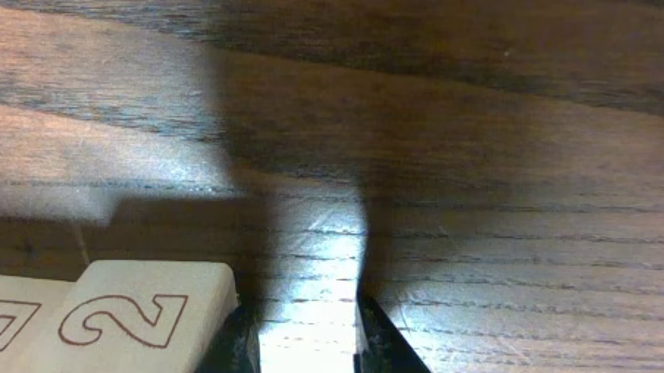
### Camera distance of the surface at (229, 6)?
70 mm, roughly.

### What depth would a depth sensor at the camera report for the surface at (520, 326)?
The depth is 97 mm.

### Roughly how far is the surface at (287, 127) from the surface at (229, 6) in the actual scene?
Around 21 mm, point to point.

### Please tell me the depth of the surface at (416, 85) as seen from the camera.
75 mm.

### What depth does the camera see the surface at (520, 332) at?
About 98 mm from the camera.

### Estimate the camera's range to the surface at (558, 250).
88 mm from the camera.

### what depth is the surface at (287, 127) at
The depth is 79 mm.

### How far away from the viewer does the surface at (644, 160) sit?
Approximately 80 mm.

